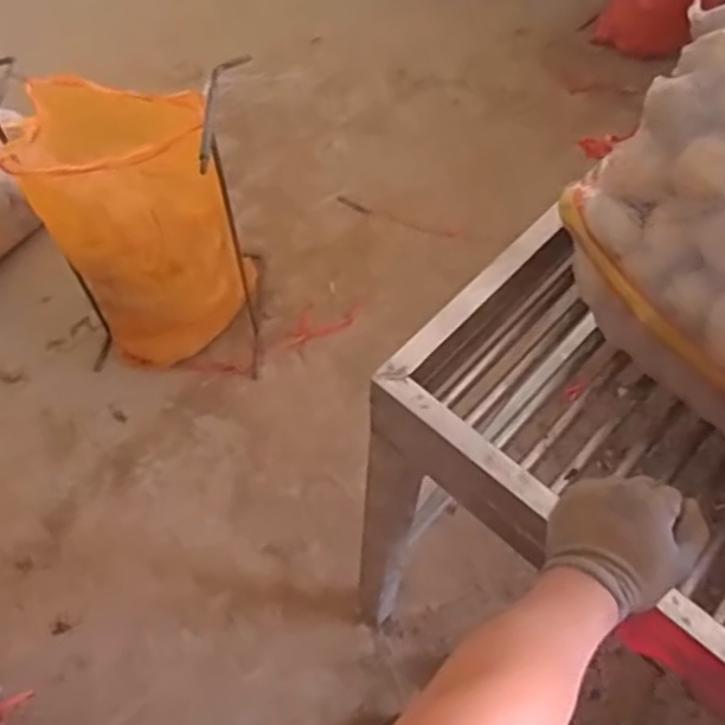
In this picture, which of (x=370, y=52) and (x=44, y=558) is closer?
(x=44, y=558)

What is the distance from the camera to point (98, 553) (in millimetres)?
1569

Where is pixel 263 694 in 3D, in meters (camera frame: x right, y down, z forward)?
(-0.189, 0.635, 1.431)

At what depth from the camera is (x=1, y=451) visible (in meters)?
1.65

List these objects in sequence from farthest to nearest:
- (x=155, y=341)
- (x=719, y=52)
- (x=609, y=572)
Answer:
1. (x=155, y=341)
2. (x=719, y=52)
3. (x=609, y=572)

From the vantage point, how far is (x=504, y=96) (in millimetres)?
2050

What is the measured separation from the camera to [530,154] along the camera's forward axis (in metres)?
1.91

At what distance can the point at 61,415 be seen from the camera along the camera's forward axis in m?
1.69

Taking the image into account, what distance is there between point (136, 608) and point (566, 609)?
120.6 centimetres

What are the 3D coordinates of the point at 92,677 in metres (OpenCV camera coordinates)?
(-0.518, 0.605, 1.438)

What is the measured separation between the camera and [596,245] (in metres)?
0.70

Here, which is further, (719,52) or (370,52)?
(370,52)

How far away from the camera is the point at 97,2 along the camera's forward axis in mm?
2541

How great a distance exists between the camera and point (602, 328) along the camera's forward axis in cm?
75.9

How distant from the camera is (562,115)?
195.5cm

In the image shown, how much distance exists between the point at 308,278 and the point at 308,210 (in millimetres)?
212

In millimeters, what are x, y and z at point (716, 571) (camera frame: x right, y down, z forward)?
(322, 191, 687)

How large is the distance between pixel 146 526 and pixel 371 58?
153.6 cm

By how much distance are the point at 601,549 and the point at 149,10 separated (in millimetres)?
2508

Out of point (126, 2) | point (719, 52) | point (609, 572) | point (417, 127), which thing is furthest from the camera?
point (126, 2)

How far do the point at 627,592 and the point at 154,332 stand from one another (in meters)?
1.31

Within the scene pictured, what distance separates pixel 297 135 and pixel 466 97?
0.47 m

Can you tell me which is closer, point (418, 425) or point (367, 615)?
point (418, 425)
